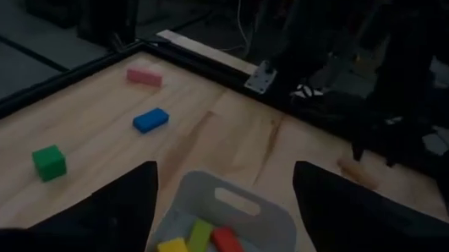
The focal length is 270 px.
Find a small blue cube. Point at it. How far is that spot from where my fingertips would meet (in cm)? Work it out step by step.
Where the fingertips would meet: at (228, 176), depth: about 11.0 cm
Small blue cube: at (149, 121), depth: about 47.6 cm
Forward = object depth - fingertip depth = 47.6 - 11.0 = 36.6 cm
Right of the fingertips: about -10.4 cm
Down from the fingertips: about -3.2 cm
Distance = sqrt(forward^2 + right^2 + down^2) = sqrt(36.6^2 + (-10.4)^2 + (-3.2)^2) = 38.2 cm
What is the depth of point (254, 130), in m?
0.547
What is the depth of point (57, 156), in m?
0.355
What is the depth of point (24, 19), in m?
2.507
